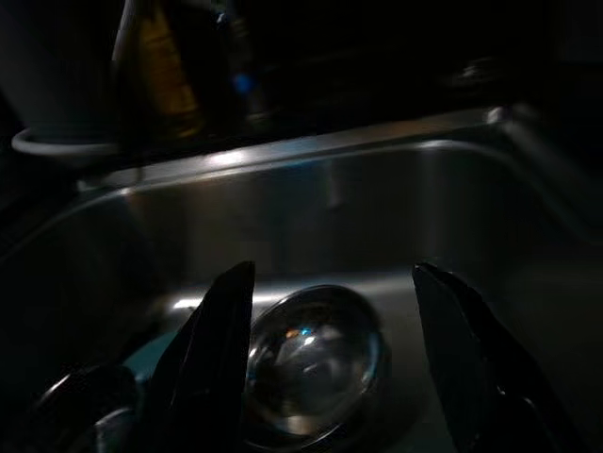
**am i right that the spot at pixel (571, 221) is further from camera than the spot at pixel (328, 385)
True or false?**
False

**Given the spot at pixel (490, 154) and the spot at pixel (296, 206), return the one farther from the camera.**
The spot at pixel (296, 206)

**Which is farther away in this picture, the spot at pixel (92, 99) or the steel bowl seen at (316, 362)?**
The spot at pixel (92, 99)

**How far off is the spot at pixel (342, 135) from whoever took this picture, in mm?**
415 millimetres

